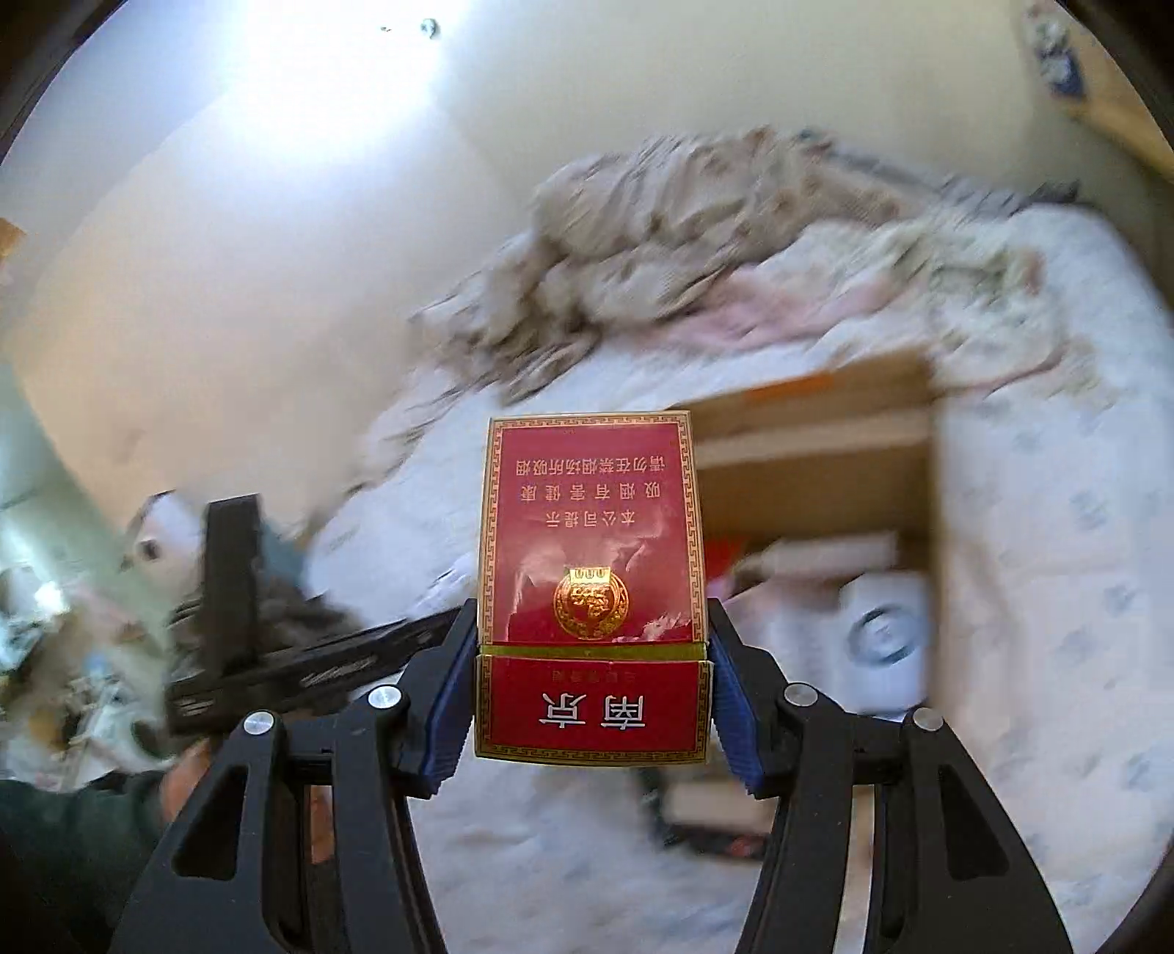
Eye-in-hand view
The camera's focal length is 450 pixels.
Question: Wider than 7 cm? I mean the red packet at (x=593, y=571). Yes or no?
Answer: no

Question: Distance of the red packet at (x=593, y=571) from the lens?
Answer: ~10.0 cm

